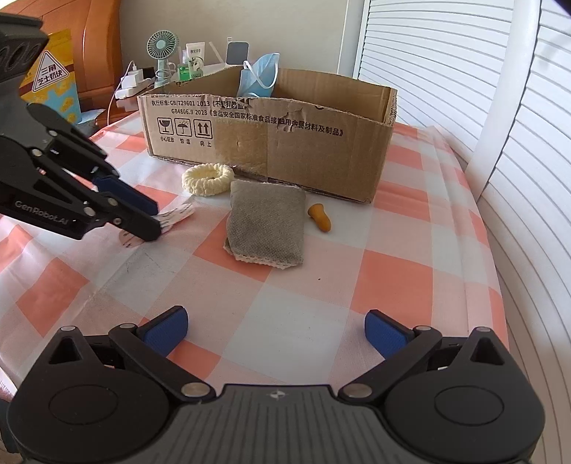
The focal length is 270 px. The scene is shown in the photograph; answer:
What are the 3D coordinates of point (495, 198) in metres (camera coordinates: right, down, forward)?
(0.283, -0.050, 0.288)

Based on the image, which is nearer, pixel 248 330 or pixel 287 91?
pixel 248 330

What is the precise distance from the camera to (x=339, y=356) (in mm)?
134

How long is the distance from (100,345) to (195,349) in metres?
0.070

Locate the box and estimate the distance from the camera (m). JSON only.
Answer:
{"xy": [286, 156], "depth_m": 0.228}

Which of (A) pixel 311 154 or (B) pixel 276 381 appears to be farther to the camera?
(A) pixel 311 154

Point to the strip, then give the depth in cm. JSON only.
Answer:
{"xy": [176, 215], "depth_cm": 21.1}

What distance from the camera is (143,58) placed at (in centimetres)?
80.1

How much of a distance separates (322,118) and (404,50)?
1.912ft

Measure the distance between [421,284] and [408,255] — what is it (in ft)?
0.090

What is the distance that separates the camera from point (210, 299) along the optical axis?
15.8 cm

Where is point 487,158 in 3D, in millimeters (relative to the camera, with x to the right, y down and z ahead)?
(281, -106, 297)

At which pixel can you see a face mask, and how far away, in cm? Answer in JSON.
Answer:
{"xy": [259, 76], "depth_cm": 32.5}

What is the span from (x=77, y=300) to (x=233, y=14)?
1.030m

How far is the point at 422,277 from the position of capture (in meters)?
0.178

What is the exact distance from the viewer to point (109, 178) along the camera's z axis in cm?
16.6

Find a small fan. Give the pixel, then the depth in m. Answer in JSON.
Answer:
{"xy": [162, 49], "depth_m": 0.658}

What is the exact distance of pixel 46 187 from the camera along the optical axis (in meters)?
0.101

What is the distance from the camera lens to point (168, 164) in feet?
0.908

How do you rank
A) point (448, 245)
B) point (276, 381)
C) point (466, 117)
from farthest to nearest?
1. point (466, 117)
2. point (448, 245)
3. point (276, 381)

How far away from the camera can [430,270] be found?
18.3cm
